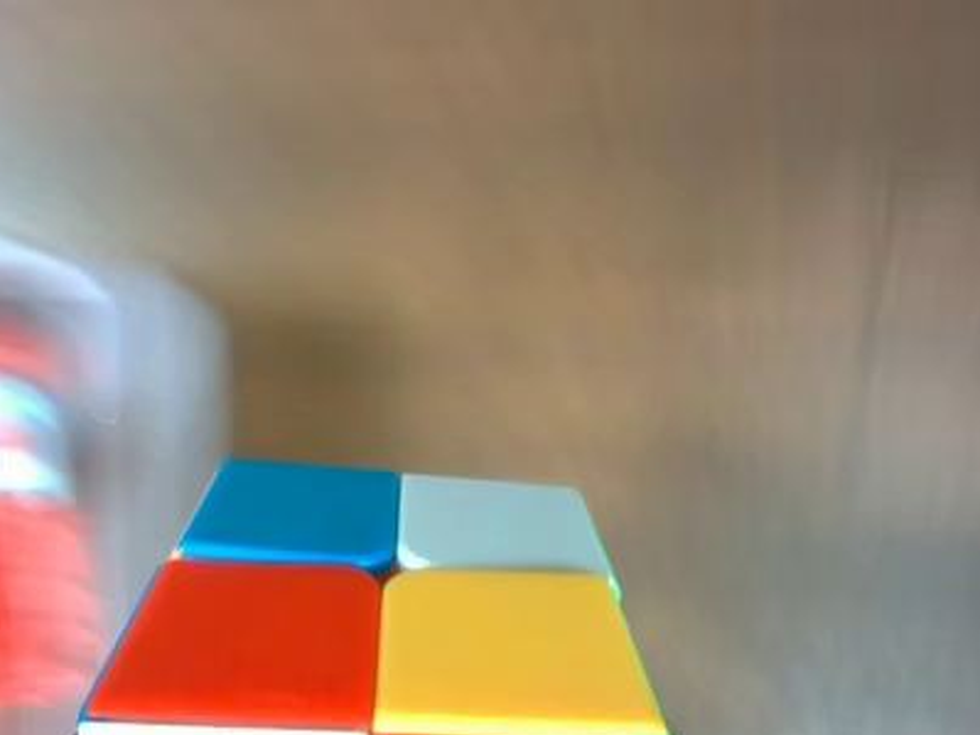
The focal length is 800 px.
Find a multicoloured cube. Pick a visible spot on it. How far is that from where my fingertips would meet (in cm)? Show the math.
Where the fingertips would meet: at (381, 732), depth ≈ 9.5 cm
Multicoloured cube: at (372, 721), depth ≈ 6.7 cm
Ahead = object depth - fingertip depth = 6.7 - 9.5 = -2.8 cm
Right of the fingertips ≈ -0.1 cm
Down from the fingertips ≈ -1.1 cm
Total distance = sqrt(ahead^2 + right^2 + down^2) = sqrt((-2.8)^2 + (-0.1)^2 + (-1.1)^2) = 3.0 cm
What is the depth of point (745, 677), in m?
0.24
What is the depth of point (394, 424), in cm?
23.7
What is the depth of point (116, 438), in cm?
24.4
